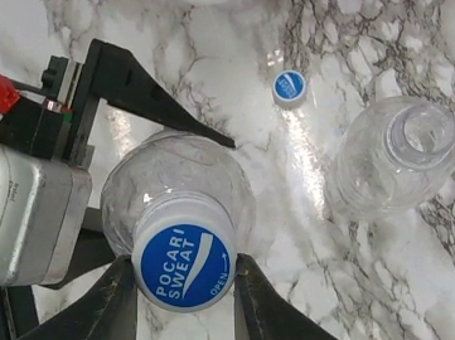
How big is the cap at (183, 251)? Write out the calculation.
Real size ≈ 3.1 cm
Opposite edges: (180, 196), (188, 311)
Size in pixels = √((188 − 180)² + (311 − 196)²) = 115 px
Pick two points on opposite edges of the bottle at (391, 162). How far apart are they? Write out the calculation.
Real size ≈ 6.5 cm
Opposite edges: (384, 100), (397, 210)
Size in pixels = √((397 − 384)² + (210 − 100)²) = 111 px
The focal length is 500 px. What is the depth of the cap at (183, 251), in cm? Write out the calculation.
Depth = focal length × real size / size in pixels = 500 × 3.1 / 115 = 13.5 cm
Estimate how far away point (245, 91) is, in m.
0.46
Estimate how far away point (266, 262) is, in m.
0.44
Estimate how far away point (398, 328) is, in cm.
41.0
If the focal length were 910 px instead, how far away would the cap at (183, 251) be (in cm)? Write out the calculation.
Depth = focal length × real size / size in pixels = 910 × 3.1 / 115 = 24.5 cm
